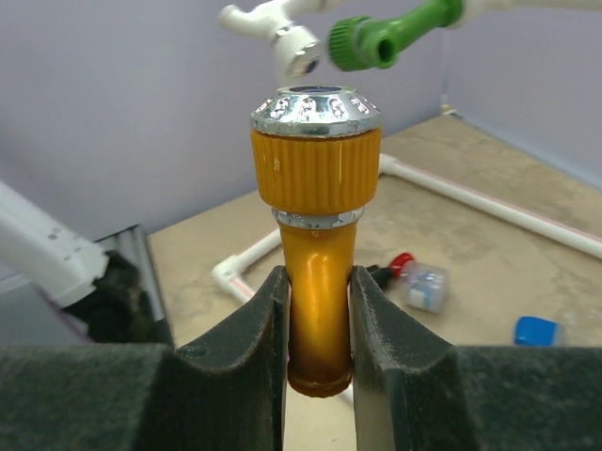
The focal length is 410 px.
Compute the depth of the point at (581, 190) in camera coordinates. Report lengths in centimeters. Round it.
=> 65 centimeters
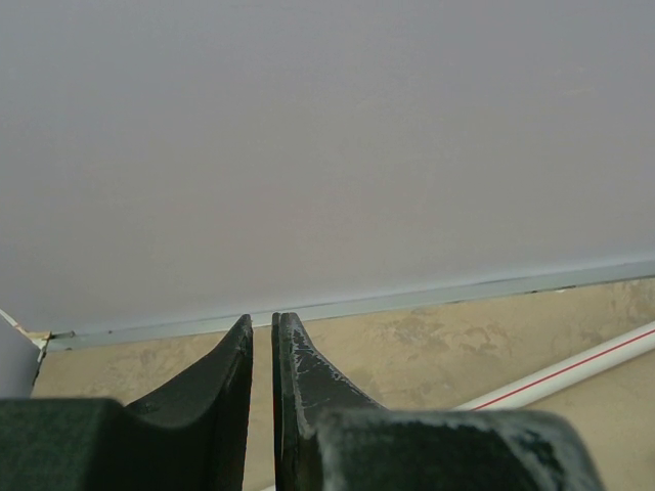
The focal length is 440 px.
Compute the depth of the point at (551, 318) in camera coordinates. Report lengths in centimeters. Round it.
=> 55 centimeters
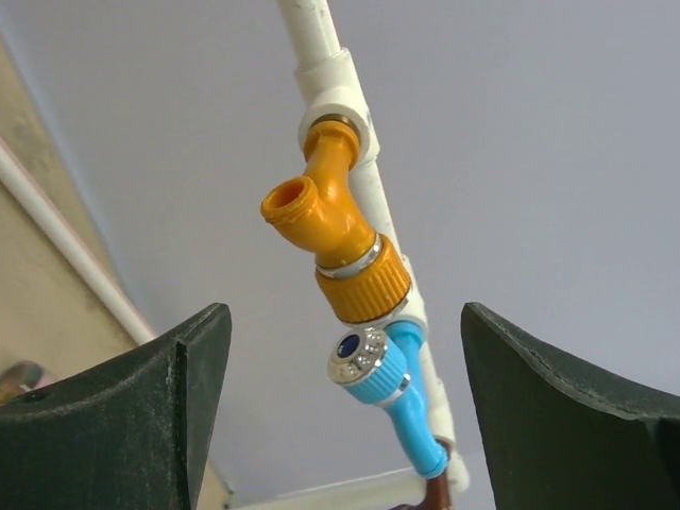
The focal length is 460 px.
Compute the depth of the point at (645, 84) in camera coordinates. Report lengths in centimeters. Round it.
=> 53 centimeters
